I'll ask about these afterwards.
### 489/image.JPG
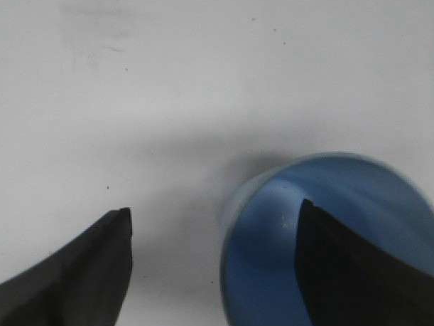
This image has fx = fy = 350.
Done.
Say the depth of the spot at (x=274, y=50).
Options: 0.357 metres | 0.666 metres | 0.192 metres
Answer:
0.192 metres
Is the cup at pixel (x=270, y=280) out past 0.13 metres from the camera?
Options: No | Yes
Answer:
Yes
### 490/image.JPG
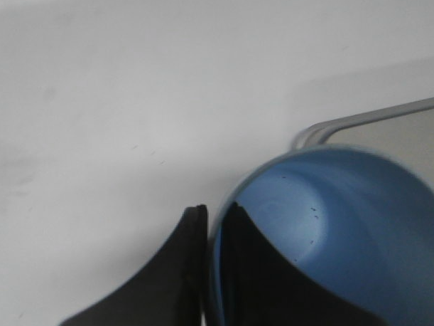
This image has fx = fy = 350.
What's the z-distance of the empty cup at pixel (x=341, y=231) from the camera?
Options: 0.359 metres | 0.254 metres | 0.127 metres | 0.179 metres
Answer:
0.179 metres
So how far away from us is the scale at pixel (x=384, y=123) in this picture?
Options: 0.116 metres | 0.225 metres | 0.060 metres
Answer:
0.225 metres
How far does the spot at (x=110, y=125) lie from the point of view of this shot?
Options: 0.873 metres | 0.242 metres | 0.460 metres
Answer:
0.242 metres
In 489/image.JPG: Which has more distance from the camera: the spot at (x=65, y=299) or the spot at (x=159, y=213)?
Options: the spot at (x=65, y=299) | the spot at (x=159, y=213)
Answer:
the spot at (x=159, y=213)
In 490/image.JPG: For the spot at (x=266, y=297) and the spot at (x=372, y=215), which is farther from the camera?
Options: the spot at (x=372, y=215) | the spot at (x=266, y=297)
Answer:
the spot at (x=372, y=215)
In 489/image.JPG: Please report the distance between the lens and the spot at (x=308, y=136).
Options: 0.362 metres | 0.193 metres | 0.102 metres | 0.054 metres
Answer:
0.193 metres
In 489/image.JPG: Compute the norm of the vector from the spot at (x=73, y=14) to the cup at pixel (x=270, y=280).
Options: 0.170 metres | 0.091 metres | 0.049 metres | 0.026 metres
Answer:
0.170 metres
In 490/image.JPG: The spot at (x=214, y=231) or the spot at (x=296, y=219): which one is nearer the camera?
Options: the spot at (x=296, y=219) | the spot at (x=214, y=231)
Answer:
the spot at (x=214, y=231)
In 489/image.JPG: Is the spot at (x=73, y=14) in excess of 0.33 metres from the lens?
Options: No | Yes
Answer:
No
